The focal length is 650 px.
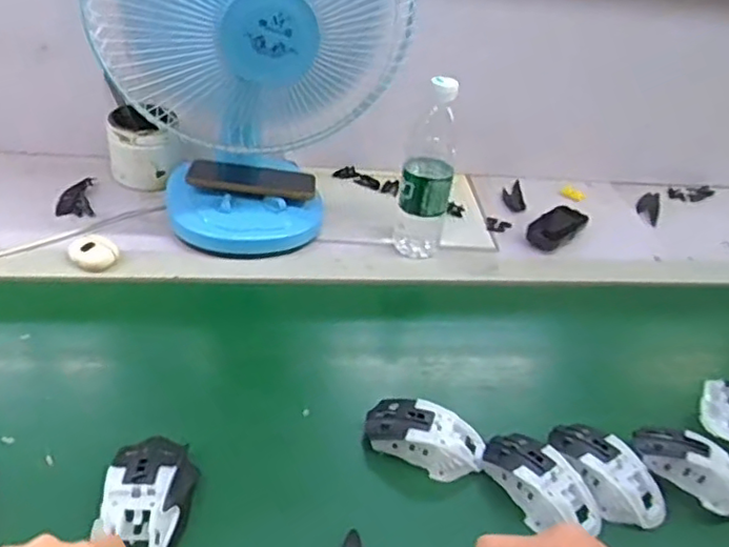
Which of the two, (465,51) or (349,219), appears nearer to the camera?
(349,219)

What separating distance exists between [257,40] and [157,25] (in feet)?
0.311

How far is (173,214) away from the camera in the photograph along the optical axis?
821mm

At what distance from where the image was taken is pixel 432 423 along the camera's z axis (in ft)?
2.001

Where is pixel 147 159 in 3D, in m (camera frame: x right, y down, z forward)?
(-0.294, -0.155, 0.881)

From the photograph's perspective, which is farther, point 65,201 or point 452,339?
point 65,201

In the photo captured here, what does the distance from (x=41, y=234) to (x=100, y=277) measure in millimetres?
118

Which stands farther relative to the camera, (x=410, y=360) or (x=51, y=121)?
(x=51, y=121)

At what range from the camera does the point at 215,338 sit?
749mm

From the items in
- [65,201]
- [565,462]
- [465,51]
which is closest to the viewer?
[565,462]

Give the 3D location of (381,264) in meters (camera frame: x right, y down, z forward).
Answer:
(0.022, -0.012, 0.847)

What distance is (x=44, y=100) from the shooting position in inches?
38.38

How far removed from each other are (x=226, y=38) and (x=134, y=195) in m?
0.365

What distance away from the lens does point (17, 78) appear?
95.1 centimetres

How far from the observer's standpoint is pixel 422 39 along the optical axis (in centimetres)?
150.8

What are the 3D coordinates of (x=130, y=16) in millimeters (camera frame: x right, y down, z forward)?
(-221, -243, 615)

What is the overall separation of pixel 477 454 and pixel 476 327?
0.201 m

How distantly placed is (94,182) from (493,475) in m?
0.657

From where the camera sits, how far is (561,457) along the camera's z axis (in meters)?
0.598

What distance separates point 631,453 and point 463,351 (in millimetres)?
213

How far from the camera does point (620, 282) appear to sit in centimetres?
94.5

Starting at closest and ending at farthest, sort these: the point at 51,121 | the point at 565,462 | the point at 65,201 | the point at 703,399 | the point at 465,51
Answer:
the point at 565,462, the point at 703,399, the point at 65,201, the point at 51,121, the point at 465,51

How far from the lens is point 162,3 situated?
0.599m
